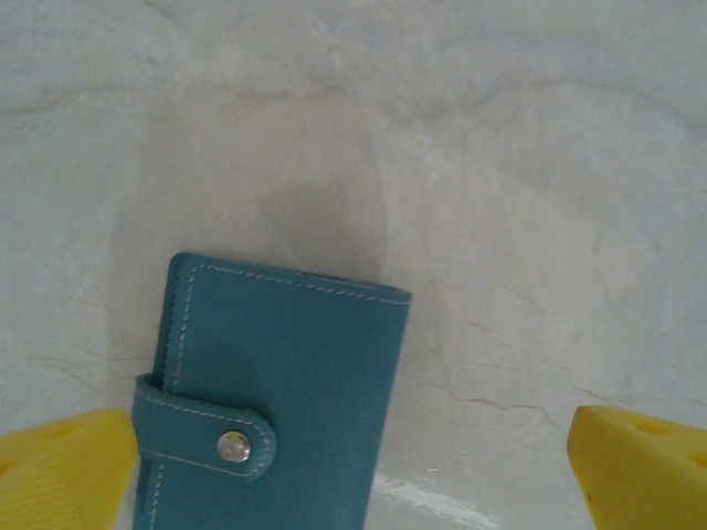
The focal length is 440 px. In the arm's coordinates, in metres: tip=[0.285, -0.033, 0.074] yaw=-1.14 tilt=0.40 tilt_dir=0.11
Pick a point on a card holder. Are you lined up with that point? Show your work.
Card holder: pixel (276, 387)
Spot straight below the gripper: (333, 376)
Error right in the picture: about -0.016 m
Error up in the picture: about -0.002 m
Picture right, in the arm's axes = (cos(yaw), sin(yaw)) = (cos(-1.14), sin(-1.14)) = (0.418, -0.909)
Picture up, in the arm's axes = (-sin(yaw), cos(yaw)) = (0.909, 0.418)
Move = error right * picture right + error up * picture up = -0.016 * (0.418, -0.909) + (-0.002) * (0.909, 0.418) = (-0.009, 0.014) m
New position = tip + move = (0.285, -0.033) + (-0.009, 0.014) = (0.276, -0.019) m
Length of the move = sqrt((-0.009)^2 + 0.014^2) = 0.017 m
Lined up (within 0.02 m)? 0.017 < 0.02, so yes
